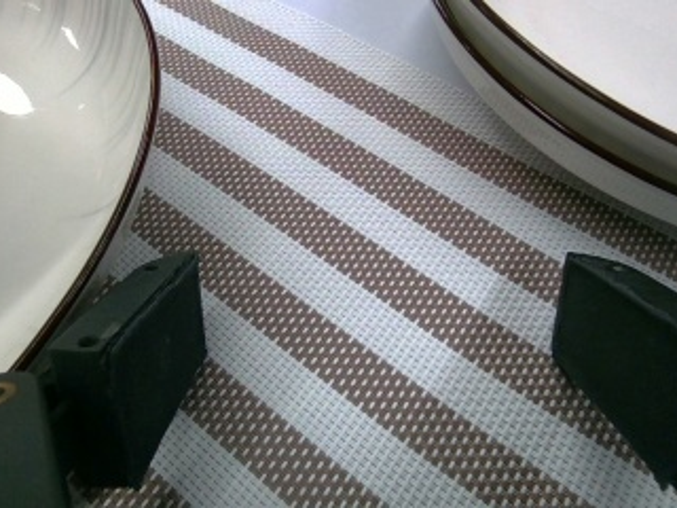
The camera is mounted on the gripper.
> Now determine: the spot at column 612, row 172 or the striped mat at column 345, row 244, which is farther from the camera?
The striped mat at column 345, row 244.
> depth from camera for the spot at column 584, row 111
About 8.5 cm.
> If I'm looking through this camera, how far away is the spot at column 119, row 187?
About 10.4 cm.
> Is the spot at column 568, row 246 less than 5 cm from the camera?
No.
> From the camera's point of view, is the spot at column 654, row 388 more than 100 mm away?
No.
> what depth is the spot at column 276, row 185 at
About 12.1 cm.
